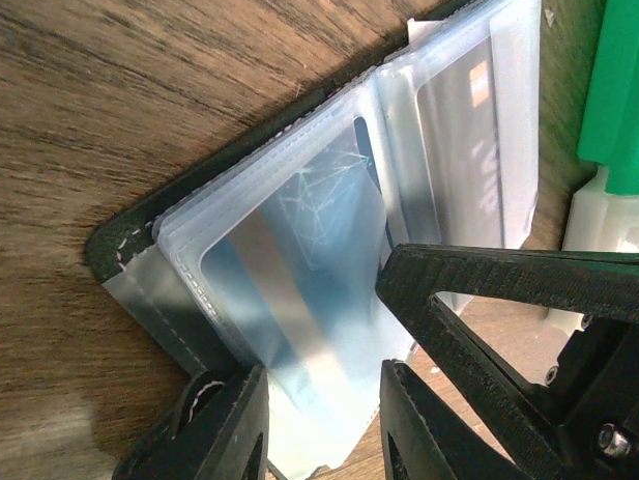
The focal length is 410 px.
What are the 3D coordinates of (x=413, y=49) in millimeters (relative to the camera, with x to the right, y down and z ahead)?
(24, -48, 101)

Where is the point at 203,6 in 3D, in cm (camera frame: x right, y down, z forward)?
(-2.0, -4.1, 7.1)

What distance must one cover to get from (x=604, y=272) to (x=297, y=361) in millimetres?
72

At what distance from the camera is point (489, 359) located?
11.4cm

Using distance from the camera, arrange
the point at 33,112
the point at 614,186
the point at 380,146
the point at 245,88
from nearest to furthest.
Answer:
the point at 33,112, the point at 245,88, the point at 380,146, the point at 614,186

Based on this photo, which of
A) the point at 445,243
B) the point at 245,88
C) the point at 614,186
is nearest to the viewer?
the point at 245,88

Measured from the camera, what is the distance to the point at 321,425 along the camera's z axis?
0.113m

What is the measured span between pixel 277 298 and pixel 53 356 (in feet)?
0.139

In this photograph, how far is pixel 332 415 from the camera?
0.378 feet

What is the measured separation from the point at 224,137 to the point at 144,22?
2.3cm

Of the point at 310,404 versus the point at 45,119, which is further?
the point at 310,404

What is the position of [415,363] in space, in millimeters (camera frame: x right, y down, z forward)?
(39, 50, 165)

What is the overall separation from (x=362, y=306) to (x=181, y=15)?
8.1 centimetres

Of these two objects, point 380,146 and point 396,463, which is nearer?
point 396,463

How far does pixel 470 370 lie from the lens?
101 millimetres

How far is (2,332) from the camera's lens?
6.3 centimetres

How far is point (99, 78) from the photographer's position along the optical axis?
0.206 feet

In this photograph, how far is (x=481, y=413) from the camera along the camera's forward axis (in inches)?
3.92

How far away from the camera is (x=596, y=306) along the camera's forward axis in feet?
0.282

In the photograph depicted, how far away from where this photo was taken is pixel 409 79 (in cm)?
9.8

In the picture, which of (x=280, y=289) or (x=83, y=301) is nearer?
(x=83, y=301)

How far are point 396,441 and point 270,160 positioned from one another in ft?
0.204

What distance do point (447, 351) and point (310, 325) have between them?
0.036 m
